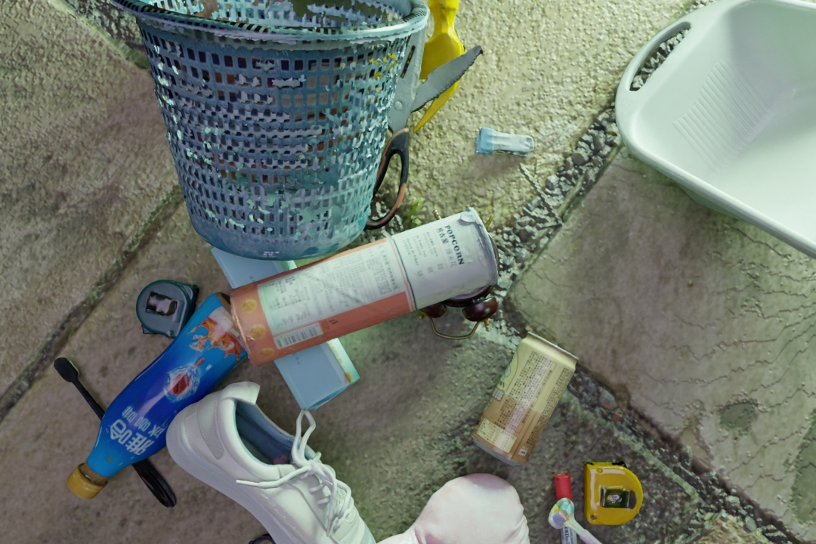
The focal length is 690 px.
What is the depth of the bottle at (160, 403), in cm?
64.6
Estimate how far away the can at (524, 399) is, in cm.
65.5
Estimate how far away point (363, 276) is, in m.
0.550
